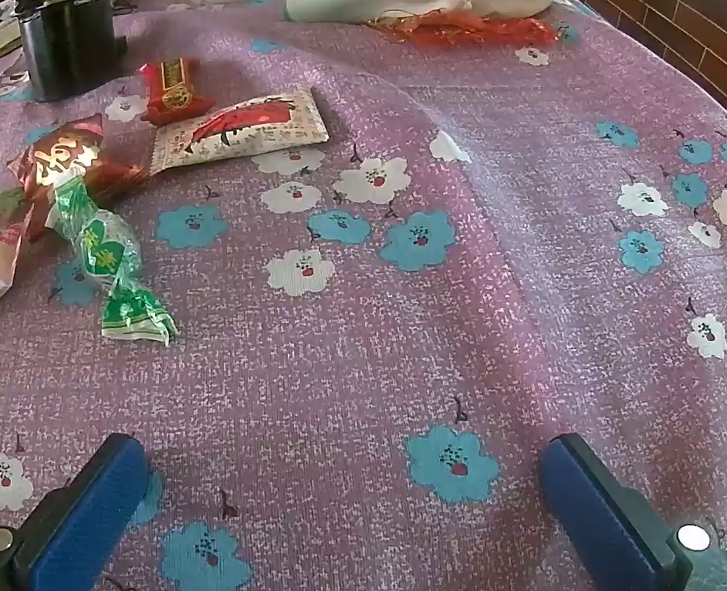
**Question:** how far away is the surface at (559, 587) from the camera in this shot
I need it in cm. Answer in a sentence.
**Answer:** That's 9.2 cm.

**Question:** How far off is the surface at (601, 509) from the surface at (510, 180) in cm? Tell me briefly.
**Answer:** About 13.2 cm apart.

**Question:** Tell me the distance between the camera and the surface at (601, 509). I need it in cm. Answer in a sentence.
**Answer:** It's 7.7 cm away.

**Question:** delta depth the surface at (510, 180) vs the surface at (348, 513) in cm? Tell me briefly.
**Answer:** Around 7.3 cm deeper.

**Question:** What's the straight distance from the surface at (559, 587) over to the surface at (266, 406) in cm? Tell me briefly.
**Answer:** Around 8.9 cm.

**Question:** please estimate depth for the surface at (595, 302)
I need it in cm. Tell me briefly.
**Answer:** Maybe 14.4 cm.

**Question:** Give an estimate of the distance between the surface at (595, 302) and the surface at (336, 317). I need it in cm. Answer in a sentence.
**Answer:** The distance is about 8.4 cm.

